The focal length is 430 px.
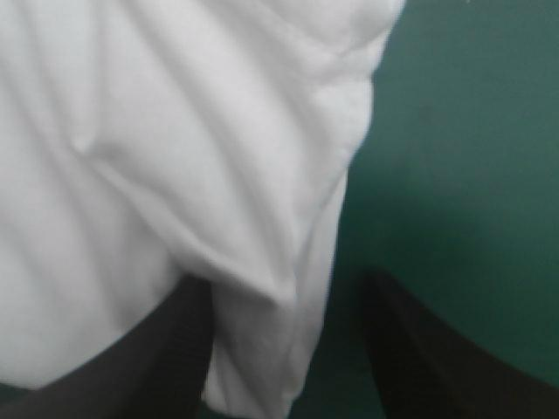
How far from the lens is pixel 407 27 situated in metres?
0.106

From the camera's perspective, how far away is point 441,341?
8.2 cm

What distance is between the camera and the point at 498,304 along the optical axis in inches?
4.85

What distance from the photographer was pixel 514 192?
11.5cm

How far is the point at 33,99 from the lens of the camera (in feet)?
0.362

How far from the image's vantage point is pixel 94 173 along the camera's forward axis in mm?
114

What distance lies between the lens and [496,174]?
114 mm

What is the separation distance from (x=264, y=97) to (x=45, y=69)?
5.5 centimetres

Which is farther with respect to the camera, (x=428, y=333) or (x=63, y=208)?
(x=63, y=208)

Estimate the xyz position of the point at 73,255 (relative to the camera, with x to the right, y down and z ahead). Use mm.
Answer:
(-57, 18, 120)

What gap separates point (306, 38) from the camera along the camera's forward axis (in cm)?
10.3

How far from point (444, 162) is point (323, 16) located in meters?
0.049

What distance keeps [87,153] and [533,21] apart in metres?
0.114

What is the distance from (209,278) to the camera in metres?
0.115

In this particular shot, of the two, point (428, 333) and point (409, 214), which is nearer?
point (428, 333)

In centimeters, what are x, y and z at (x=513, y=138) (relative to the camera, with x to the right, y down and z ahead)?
(6.0, -1.3, 11.1)

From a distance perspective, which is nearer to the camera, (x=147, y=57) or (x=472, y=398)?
(x=472, y=398)

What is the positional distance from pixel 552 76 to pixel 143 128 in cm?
10.2

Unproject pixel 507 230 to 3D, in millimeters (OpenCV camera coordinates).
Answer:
(62, 11, 117)

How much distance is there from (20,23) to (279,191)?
75mm

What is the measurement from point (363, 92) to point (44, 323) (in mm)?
109
